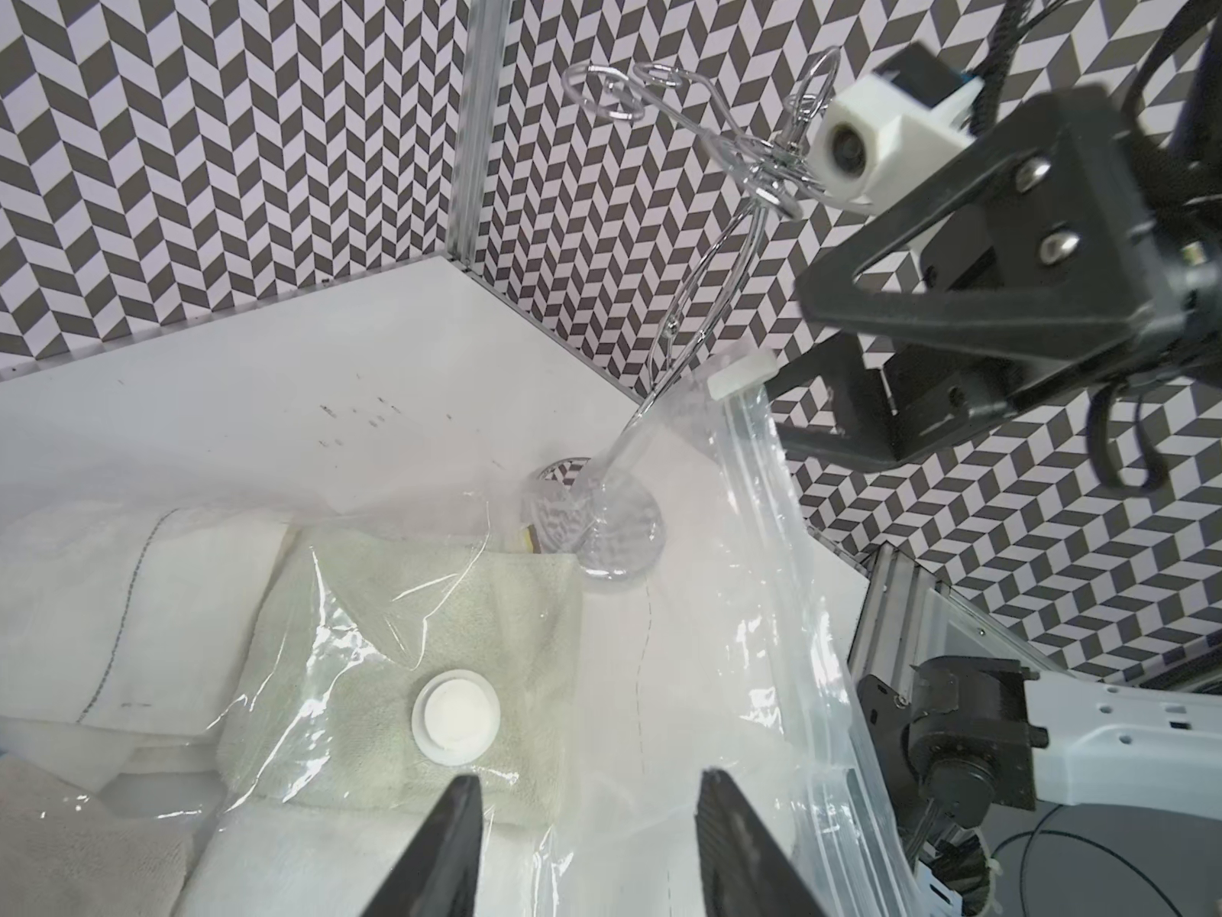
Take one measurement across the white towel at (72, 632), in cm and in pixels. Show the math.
Actual size ≈ 13.2 cm
Edges: (65, 723), (82, 503)
Size in the image = √((82 − 65)² + (723 − 503)²) = 221 px
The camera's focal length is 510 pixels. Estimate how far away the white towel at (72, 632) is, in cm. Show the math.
Depth = focal length × actual size / size in the image = 510 × 13.2 / 221 = 30.5 cm
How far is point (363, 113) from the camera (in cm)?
55.4
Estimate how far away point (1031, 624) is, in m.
0.572
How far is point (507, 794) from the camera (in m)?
0.329
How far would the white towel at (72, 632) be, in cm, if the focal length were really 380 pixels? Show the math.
Depth = focal length × actual size / size in the image = 380 × 13.2 / 221 = 22.7 cm
